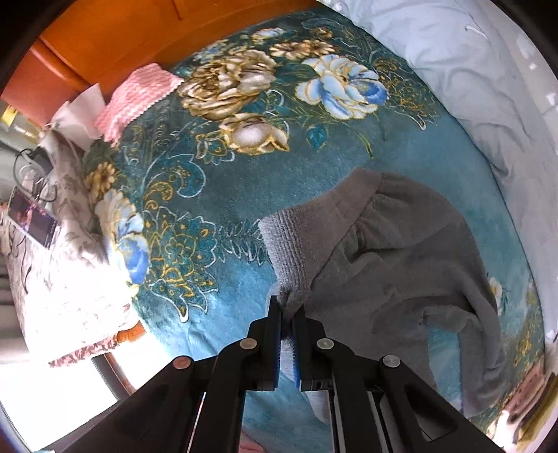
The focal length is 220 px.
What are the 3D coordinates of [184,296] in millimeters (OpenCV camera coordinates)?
(-151, 83, 300)

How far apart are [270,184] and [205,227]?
119 mm

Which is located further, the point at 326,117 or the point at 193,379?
the point at 326,117

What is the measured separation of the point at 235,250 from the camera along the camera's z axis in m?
0.305

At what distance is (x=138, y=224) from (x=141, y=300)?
13.3cm

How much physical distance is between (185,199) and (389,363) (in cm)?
34.6

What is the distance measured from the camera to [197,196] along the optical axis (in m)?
0.320

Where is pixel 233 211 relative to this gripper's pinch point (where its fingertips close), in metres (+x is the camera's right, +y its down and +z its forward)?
(-0.073, -0.082, 0.183)

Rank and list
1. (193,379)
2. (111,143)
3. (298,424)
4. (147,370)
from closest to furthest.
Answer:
1. (193,379)
2. (298,424)
3. (111,143)
4. (147,370)

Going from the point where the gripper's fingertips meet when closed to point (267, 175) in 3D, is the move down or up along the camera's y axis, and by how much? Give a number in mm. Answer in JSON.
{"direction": "up", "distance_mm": 140}

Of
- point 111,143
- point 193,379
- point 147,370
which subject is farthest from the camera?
point 147,370

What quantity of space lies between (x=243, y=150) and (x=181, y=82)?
0.268 metres

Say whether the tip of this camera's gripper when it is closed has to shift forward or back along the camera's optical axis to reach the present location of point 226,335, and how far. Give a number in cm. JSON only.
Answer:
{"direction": "forward", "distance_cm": 15.9}

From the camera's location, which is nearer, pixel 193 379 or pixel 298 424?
pixel 193 379

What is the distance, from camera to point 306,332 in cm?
8.6

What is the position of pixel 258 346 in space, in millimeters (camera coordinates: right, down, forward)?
(-9, 40, 76)

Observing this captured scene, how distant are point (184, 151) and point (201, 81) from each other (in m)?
0.191

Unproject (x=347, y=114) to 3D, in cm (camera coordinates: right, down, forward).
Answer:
(12.0, -23.5, 32.8)

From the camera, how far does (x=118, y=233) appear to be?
0.312m

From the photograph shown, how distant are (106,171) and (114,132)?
9.4 centimetres

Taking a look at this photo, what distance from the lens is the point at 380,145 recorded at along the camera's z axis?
316mm

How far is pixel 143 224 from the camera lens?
0.314m

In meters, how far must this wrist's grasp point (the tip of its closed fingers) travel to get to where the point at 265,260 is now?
0.174

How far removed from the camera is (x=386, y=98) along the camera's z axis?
326 millimetres

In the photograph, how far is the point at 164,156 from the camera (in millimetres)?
329

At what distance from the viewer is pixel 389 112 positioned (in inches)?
12.71

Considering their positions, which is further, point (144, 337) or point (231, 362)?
point (144, 337)
